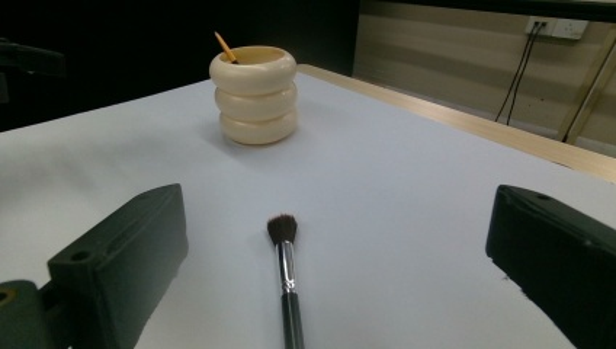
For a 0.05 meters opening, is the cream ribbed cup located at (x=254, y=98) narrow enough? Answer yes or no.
No
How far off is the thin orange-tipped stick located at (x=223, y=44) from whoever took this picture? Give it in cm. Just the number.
37.9
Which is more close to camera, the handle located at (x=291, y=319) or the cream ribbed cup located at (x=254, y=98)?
handle
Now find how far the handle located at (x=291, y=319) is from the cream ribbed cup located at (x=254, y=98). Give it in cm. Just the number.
24.0
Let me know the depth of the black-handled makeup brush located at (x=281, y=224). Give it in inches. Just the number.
10.2
